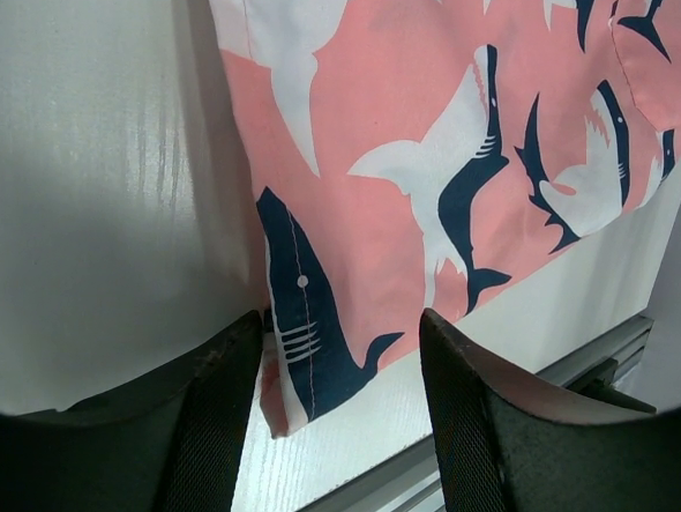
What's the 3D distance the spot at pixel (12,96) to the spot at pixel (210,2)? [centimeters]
5.1 cm.
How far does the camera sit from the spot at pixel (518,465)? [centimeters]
6.6 cm.
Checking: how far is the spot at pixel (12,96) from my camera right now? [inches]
3.7 in.
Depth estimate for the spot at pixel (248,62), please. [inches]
4.8 in.
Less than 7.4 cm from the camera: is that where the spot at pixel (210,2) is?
No.
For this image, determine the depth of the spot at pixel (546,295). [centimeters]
33.7 cm.
